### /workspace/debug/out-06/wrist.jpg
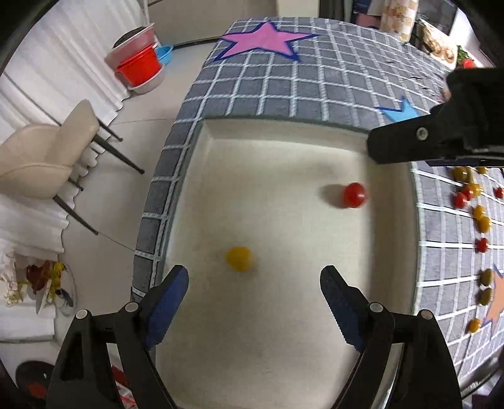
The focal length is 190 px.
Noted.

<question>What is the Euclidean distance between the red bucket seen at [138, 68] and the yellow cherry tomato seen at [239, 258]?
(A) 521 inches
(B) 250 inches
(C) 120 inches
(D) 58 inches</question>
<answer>D</answer>
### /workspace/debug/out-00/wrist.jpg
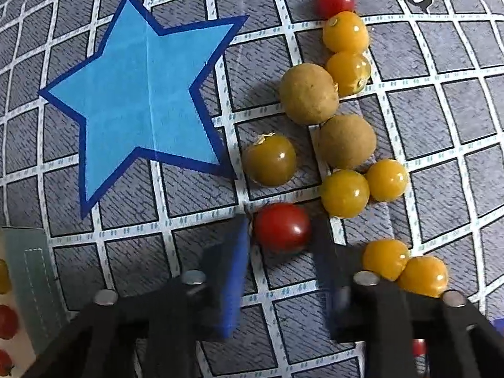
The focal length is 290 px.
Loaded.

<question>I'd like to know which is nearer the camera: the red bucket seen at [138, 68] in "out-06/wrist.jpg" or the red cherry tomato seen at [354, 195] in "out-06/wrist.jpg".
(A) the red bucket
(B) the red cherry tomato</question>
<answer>B</answer>
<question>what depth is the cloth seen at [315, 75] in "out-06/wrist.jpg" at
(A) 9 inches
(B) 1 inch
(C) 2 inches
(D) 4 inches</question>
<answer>A</answer>
